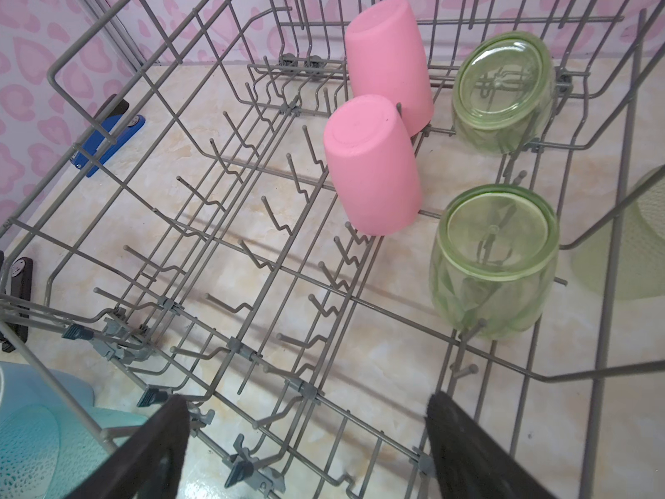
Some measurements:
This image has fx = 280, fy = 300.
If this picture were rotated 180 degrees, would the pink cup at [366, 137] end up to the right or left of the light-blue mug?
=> Left.
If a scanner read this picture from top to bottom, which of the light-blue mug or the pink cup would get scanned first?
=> The pink cup.
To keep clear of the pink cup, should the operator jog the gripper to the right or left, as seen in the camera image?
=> Left.
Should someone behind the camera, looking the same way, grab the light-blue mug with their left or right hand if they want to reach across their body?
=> Right.
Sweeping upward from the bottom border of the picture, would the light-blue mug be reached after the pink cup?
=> No.
